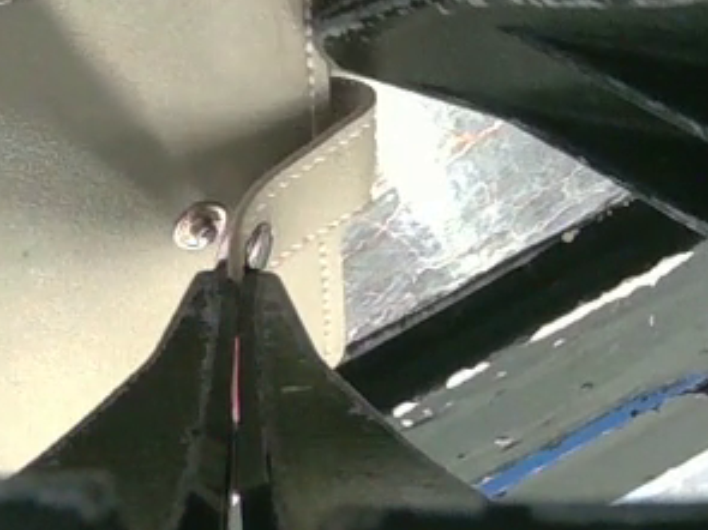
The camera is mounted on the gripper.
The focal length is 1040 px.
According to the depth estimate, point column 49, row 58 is 0.123 m from the camera.
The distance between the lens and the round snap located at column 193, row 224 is 0.149 m.
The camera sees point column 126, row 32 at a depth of 0.126 m.
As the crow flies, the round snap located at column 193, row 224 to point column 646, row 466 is 0.229 m.
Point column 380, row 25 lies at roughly 0.132 m from the camera.
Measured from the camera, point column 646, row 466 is 0.337 m away.
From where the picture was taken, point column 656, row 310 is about 0.273 m away.
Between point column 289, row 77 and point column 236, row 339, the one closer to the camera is point column 236, row 339.
